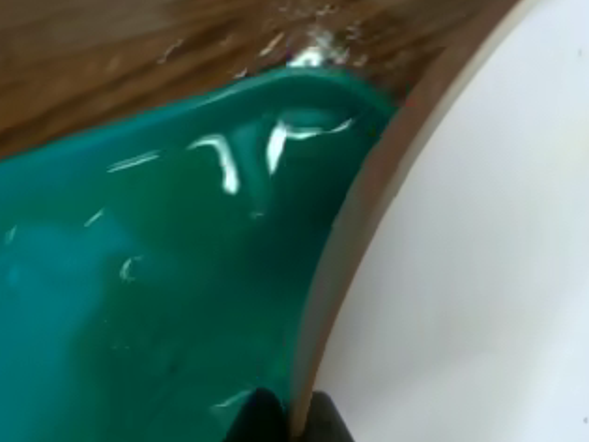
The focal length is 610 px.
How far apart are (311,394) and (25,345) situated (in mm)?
189

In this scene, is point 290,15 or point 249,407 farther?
point 290,15

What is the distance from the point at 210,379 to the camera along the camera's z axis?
25.2 cm

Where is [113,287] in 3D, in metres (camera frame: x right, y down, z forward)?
(-0.074, 0.027, 0.246)

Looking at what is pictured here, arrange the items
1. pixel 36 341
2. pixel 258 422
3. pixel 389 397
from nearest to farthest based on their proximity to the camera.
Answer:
pixel 258 422 < pixel 389 397 < pixel 36 341

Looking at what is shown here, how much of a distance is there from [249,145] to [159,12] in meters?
0.066

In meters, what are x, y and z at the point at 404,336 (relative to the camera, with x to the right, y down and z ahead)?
(0.020, 0.021, 0.110)

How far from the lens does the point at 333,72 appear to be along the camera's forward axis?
25.0cm

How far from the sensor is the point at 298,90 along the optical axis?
24.8 cm

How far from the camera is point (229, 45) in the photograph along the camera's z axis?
0.825 feet

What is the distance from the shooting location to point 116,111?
24.6 cm

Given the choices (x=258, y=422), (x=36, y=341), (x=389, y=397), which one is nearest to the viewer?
(x=258, y=422)

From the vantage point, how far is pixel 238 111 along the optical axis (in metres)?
0.247

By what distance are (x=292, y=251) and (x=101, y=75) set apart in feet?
0.349

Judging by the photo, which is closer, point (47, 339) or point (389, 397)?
point (389, 397)

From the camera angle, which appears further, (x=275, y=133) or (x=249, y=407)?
(x=275, y=133)

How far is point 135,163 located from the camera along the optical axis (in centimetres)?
24.5

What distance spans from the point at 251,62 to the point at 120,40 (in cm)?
5.4

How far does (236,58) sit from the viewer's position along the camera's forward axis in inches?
9.92

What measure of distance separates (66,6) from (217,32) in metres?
0.062

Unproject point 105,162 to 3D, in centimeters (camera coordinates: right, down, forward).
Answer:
(-7.6, -2.4, 24.2)

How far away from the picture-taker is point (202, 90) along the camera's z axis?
250 mm

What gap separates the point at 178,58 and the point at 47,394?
0.146 metres
